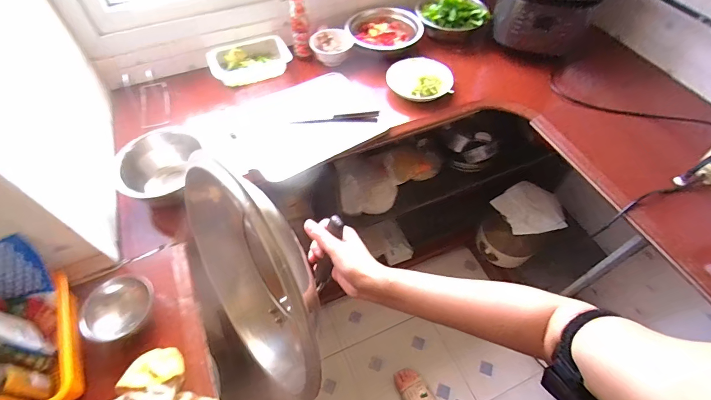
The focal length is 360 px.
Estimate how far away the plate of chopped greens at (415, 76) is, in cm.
101.2
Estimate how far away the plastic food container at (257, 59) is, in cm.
105.0
